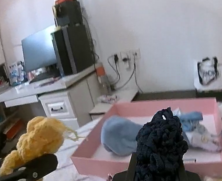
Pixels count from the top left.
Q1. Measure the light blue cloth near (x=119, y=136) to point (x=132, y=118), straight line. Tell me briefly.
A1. Approximately 0.18 meters.

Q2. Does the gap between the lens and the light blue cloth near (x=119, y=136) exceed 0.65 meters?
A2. no

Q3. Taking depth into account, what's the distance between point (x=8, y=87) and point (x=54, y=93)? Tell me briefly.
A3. Roughly 1.77 meters in a straight line.

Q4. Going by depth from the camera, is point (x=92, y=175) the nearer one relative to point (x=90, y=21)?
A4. yes

